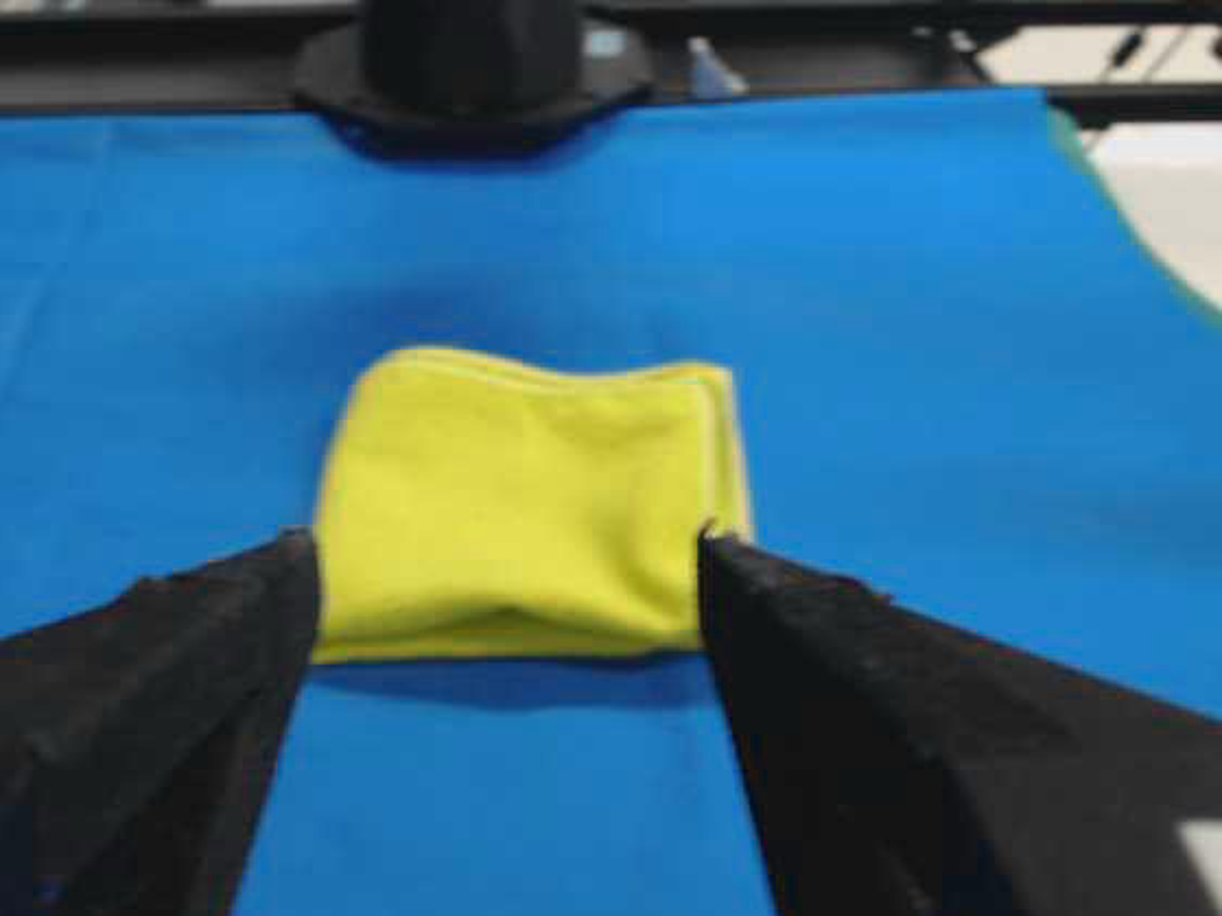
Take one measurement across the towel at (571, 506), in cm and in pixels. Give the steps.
Physical size ≈ 14.5 cm
Edges: (318, 506), (748, 506)
Size in pixels = 748 − 318 = 430 px
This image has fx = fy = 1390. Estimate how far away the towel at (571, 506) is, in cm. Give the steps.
Depth = focal length × physical size / size in pixels = 1390 × 14.5 / 430 = 46.9 cm
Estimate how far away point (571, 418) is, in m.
0.506
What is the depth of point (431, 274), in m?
0.619
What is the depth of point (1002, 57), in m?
0.873
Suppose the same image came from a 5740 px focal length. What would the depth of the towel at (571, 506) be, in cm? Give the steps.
Depth = focal length × physical size / size in pixels = 5740 × 14.5 / 430 = 193.6 cm
